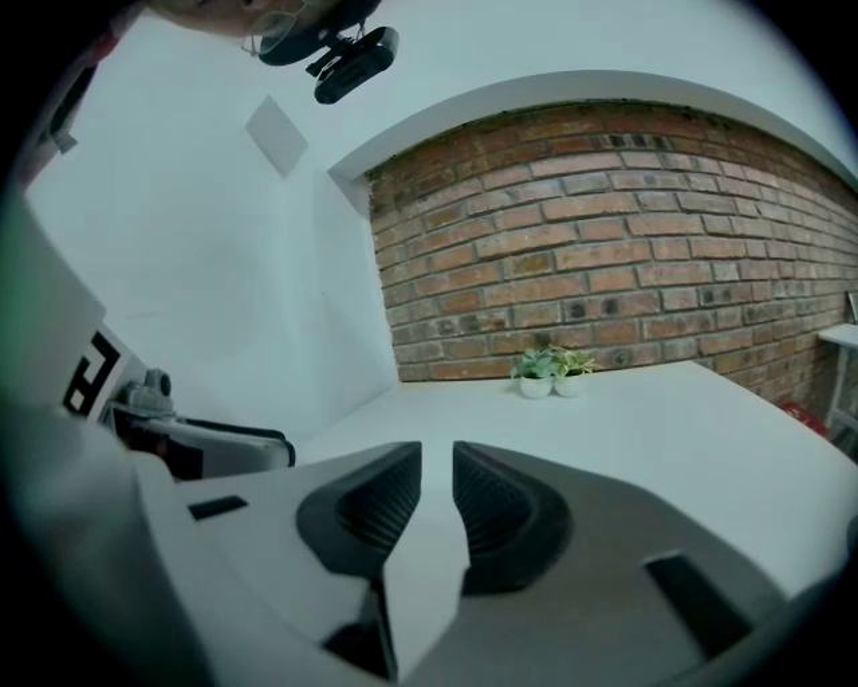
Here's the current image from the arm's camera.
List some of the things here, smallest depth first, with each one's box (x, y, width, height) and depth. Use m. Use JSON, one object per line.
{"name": "small potted plant", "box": [550, 348, 48, 49], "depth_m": 0.316}
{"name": "small potted plant", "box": [511, 349, 44, 50], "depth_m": 0.342}

